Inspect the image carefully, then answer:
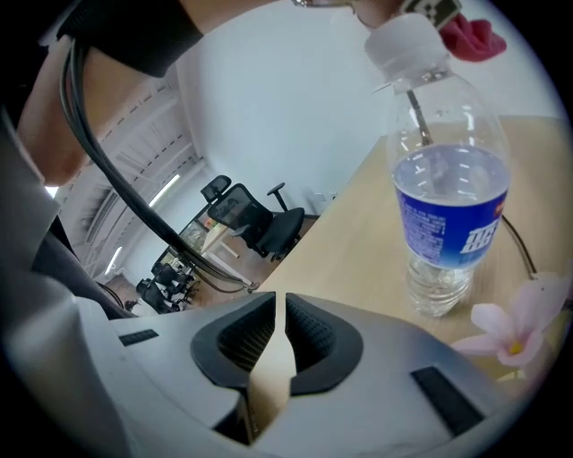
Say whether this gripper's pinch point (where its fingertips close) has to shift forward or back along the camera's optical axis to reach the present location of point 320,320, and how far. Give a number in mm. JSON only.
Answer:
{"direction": "back", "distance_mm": 42}

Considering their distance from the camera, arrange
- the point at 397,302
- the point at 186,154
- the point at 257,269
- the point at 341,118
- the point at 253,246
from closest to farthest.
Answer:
1. the point at 397,302
2. the point at 341,118
3. the point at 253,246
4. the point at 257,269
5. the point at 186,154

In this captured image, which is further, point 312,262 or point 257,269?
point 257,269

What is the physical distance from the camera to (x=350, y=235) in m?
0.294

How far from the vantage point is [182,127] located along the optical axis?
2.414 m

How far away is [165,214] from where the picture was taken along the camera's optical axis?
302.0 cm

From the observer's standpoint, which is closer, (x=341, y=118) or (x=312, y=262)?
(x=312, y=262)

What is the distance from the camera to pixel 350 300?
0.641 feet

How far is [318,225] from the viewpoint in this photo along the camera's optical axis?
1.292 ft

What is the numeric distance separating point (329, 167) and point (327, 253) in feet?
3.188

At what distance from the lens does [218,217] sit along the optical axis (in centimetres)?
128.1

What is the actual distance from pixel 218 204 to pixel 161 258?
336.9 cm

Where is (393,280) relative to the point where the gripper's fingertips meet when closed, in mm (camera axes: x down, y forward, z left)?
(33, 63, -181)

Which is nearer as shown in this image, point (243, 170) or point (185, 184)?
point (243, 170)

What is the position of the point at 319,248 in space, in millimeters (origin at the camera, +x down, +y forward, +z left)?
(56, 331, -90)

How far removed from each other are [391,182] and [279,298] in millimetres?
428

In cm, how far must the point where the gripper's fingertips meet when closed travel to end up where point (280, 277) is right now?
24.5

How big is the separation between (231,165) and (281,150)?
56.58 inches

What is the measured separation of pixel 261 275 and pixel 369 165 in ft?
5.755

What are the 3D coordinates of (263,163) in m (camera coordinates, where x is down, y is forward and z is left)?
(-0.809, 1.636, 0.253)

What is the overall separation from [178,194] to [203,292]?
2688 millimetres

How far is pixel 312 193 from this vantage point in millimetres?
1503

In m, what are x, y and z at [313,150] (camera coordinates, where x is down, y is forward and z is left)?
(-0.625, 1.021, -0.253)

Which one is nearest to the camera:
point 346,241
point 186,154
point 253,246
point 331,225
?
point 346,241

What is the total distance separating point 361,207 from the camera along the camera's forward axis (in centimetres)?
33.1

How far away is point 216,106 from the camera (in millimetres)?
1307

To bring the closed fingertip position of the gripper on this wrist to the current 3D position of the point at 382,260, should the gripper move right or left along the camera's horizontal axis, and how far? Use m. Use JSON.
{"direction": "right", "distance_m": 0.184}
